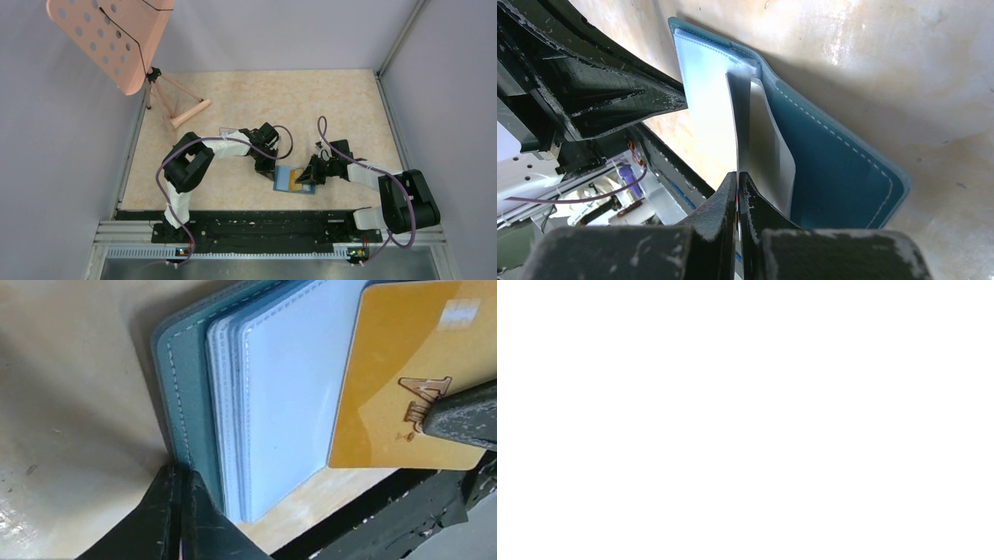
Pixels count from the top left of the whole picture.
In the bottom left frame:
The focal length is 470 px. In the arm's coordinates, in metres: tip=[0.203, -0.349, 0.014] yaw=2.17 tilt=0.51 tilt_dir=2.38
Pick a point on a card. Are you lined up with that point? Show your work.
Card: at (407, 345)
Where the gripper would land: (173, 474)
Gap right in the image ~ 0.067 m
Gap up in the image ~ 0.040 m
Image right, in the arm's axes = (cos(yaw), sin(yaw)) = (cos(2.17), sin(2.17)) = (-0.564, 0.826)
Image up, in the arm's axes = (-sin(yaw), cos(yaw)) = (-0.826, -0.564)
Move = gap right * image right + gap up * image up = 0.067 * (-0.564, 0.826) + 0.040 * (-0.826, -0.564) = (-0.071, 0.033) m
Target = tip + move = (0.203, -0.349) + (-0.071, 0.033) = (0.132, -0.316) m
Length of the move = sqrt((-0.071)**2 + 0.033**2) = 0.078 m
Lined up (within 0.02 m)? 0.078 >= 0.02, so no
